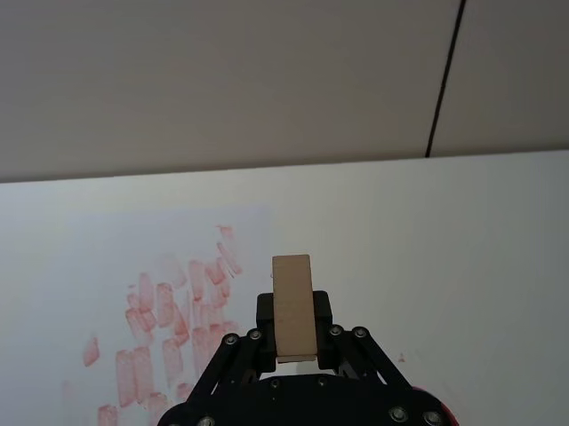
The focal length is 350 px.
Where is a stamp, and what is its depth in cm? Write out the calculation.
Position in the image: (293, 306)
Opposite edges: (290, 255), (297, 361)
Size in pixels = √((297 - 290)² + (361 - 255)²) = 106 px
True size ≈ 4.8 cm
Depth = focal length × true size / size in pixels = 350 × 4.8 / 106 = 15.8 cm
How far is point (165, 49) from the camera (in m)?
0.304
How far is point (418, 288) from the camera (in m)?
0.282
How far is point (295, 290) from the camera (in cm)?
16.5
